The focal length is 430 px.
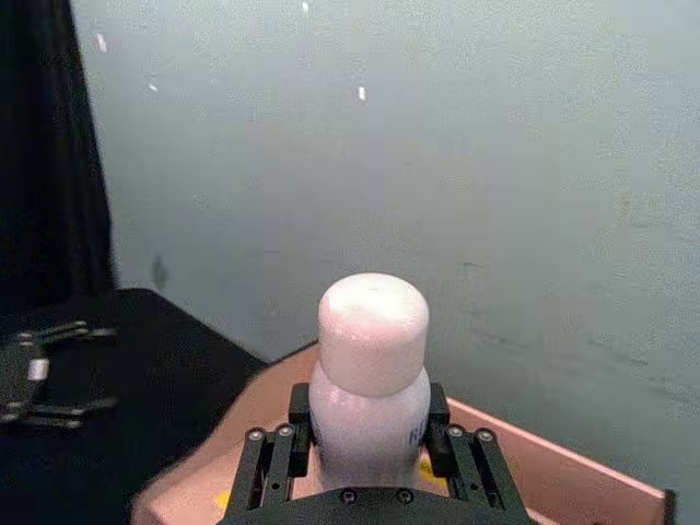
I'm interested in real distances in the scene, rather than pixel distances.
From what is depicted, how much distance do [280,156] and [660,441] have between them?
0.443 meters

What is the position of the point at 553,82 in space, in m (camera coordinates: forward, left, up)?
(0.298, -0.144, 0.126)

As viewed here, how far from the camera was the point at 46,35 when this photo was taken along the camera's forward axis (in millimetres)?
784

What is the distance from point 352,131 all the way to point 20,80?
0.718 meters

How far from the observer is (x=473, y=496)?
0.114 metres

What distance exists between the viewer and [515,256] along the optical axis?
1.134 ft

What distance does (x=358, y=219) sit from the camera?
17.66 inches

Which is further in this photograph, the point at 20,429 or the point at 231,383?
the point at 231,383

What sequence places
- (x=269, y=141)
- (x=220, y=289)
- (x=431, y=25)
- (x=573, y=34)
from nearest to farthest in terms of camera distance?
1. (x=573, y=34)
2. (x=431, y=25)
3. (x=269, y=141)
4. (x=220, y=289)

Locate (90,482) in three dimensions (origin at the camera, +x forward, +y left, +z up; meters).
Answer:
(0.402, 0.243, -0.208)

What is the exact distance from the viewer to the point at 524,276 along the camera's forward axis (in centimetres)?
34.4

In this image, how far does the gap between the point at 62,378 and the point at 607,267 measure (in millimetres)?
627

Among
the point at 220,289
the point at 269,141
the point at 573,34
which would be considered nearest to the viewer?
the point at 573,34

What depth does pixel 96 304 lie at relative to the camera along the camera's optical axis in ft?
2.511

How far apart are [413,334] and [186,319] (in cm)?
68.1

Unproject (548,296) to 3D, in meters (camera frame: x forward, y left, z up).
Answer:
(0.334, -0.157, -0.027)

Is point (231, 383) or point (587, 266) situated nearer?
point (587, 266)

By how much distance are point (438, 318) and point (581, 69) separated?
231mm

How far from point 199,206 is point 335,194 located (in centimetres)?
28.9

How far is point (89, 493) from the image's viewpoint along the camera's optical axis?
0.390 metres

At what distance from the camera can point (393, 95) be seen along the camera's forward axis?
1.270 feet

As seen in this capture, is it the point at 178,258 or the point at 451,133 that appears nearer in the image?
the point at 451,133

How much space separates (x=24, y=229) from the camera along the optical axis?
32.14 inches
